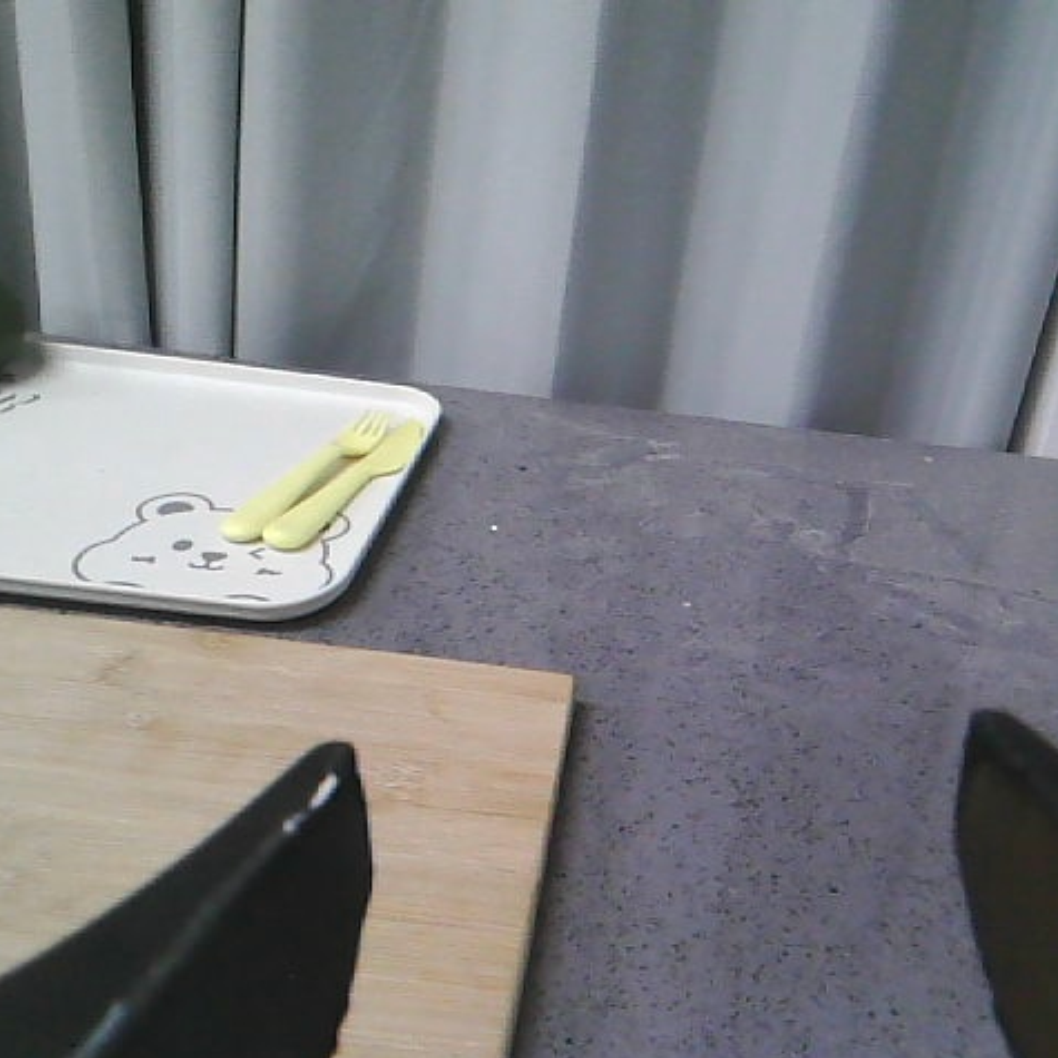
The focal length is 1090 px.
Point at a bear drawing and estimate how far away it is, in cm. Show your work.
Position in the image: (174, 551)
Edge pixels: (117, 534), (328, 564)
Apparent size = sqrt((328 - 117)^2 + (564 - 534)^2) = 213 px
Physical size: about 10.3 cm
Distance from the camera = focal length * physical size / apparent size = 1090 * 10.3 / 213 = 52.7 cm
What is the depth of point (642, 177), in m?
0.711
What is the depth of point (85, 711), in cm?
40.0
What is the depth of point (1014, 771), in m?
0.100
